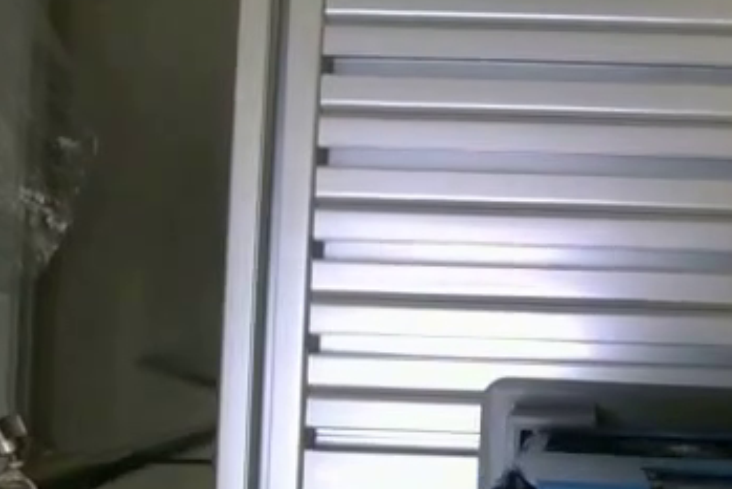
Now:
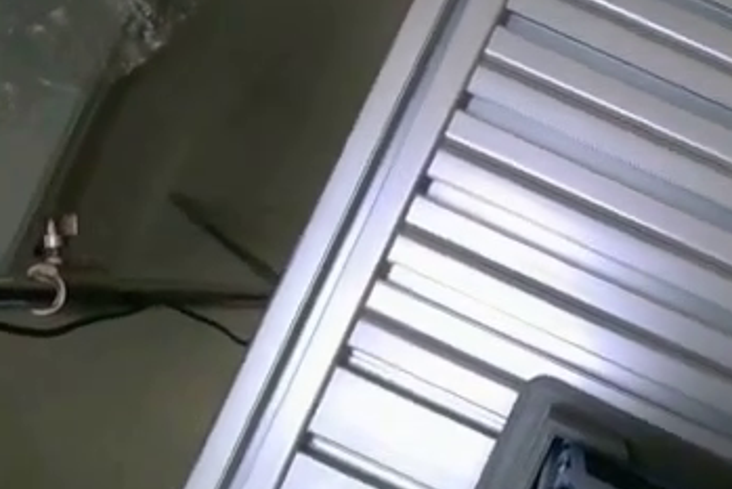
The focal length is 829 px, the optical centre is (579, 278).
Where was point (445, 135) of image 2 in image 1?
[317, 195]
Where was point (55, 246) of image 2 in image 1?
[11, 451]
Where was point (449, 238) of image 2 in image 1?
[362, 288]
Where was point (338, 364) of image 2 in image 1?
[306, 447]
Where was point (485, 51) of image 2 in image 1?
[321, 102]
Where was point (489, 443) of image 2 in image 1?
[473, 462]
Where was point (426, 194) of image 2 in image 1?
[323, 257]
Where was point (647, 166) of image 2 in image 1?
[516, 146]
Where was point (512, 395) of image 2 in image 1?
[476, 409]
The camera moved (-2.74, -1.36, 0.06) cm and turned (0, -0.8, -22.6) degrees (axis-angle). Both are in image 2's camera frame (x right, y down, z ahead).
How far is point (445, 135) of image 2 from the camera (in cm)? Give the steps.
In image 1: (317, 195)
Lens distortion: small
Corrected for the turn = (317, 195) rotated by (0, 0.8, 22.6) degrees = (381, 104)
Shift in x = 381 - 445 = -64 px
Pixels from centre = 381 - 579 = -198 px
Depth = (focal length * move right - pixels from centre * move ahead) / shift = (829 * (-2.74) - (-198) * 0.06) / (-64) = (-2271.46 - (-11.88)) / (-64) = -2259.58 / (-64) = 35.3 cm
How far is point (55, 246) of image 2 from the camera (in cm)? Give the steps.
In image 1: (11, 451)
Lens distortion: too large to triangulate
Depth ~ 43.5 cm
